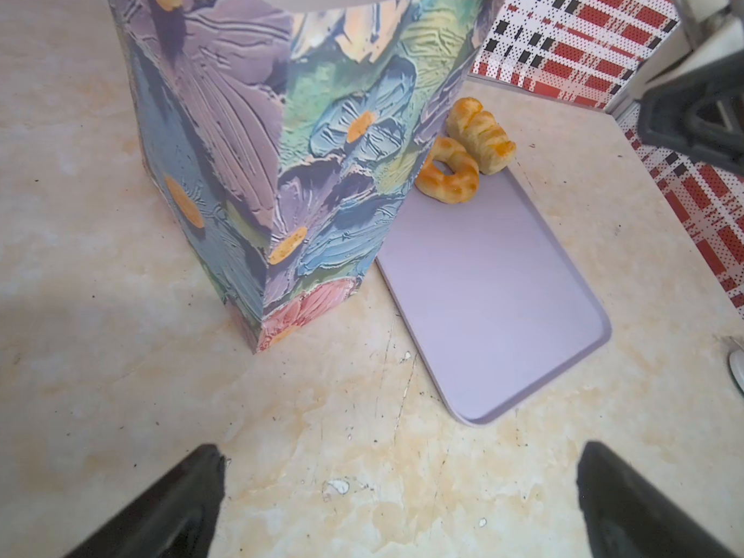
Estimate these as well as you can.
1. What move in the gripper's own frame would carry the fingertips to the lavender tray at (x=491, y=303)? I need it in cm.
Right by 11.0 centimeters, then down by 14.5 centimeters, then forward by 29.1 centimeters.
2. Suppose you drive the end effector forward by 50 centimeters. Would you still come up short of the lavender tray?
No.
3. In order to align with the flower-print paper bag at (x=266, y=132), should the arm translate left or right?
Left.
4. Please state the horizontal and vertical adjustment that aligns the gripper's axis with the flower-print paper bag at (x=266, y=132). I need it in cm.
Left by 4.8 centimeters, then up by 6.6 centimeters.
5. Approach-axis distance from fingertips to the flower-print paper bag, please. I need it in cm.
7.8 centimeters.
